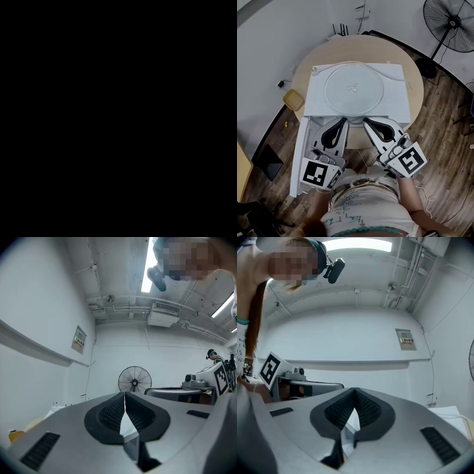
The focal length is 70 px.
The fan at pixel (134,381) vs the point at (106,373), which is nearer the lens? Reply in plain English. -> The nearer one is the fan at pixel (134,381).
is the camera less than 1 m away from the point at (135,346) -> nope
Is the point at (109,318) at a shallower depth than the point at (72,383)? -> nope
